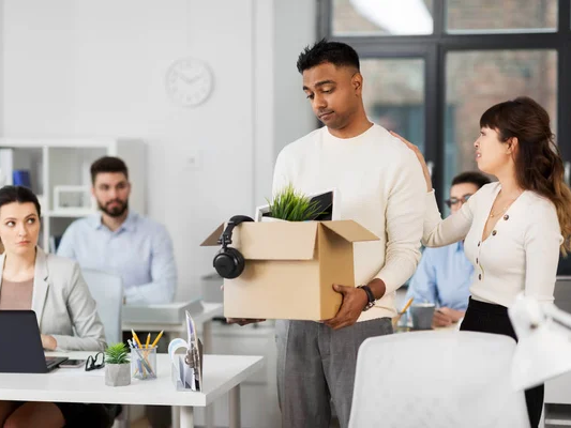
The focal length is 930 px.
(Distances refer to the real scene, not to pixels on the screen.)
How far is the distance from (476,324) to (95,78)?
3.98m

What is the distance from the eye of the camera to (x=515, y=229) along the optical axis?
2.42m

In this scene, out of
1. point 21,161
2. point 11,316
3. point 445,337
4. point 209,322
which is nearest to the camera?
point 445,337

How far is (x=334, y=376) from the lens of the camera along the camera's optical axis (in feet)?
7.88

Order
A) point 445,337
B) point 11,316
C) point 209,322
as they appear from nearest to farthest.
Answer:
point 445,337, point 11,316, point 209,322

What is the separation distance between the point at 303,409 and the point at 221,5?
3.77 m

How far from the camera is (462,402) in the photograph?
220cm

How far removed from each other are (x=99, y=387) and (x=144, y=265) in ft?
7.40

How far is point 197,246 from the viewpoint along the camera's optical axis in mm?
5798

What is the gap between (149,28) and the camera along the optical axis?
5820mm

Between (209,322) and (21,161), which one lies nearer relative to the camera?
(209,322)

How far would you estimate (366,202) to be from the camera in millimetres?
2413

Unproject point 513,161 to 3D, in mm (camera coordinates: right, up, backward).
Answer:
(614, 143, -2507)

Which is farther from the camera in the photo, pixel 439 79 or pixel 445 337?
pixel 439 79

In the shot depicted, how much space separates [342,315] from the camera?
2.28 m

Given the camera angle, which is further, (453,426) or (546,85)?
(546,85)

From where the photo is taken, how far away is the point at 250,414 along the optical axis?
4601 millimetres

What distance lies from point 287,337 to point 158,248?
2.47 meters

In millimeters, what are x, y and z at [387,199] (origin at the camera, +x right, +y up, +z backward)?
(266, 38, -2433)

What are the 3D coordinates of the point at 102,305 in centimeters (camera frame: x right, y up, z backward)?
(-74, -37, -374)

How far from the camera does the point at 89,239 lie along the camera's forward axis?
4842 mm

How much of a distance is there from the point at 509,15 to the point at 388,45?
0.77m

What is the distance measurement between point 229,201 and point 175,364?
3246mm
